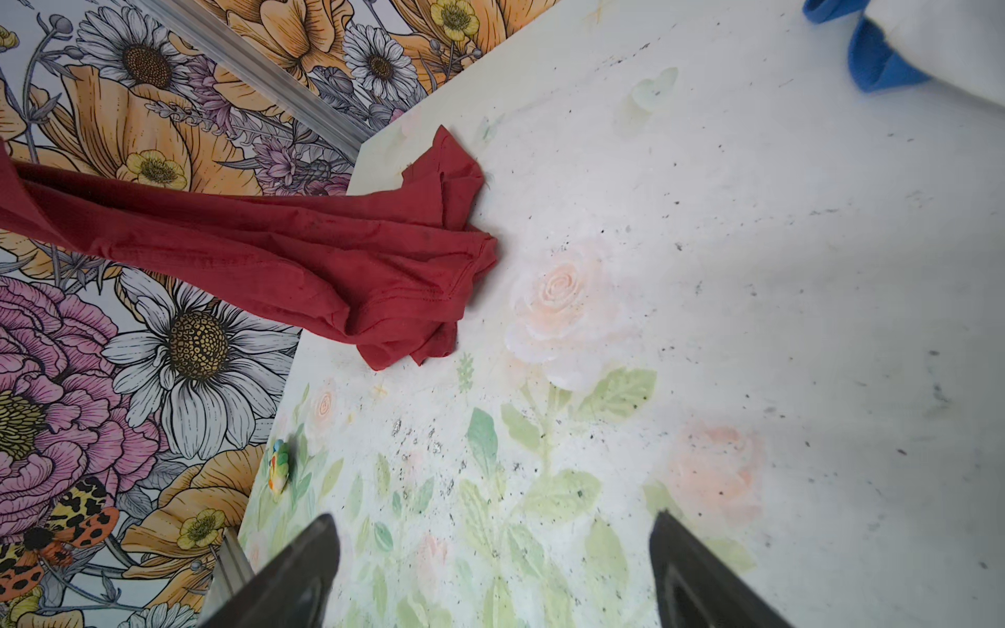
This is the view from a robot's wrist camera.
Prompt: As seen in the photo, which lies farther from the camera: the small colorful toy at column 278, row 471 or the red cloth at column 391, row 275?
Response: the small colorful toy

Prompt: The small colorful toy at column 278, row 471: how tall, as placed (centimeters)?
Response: 2.2 centimetres

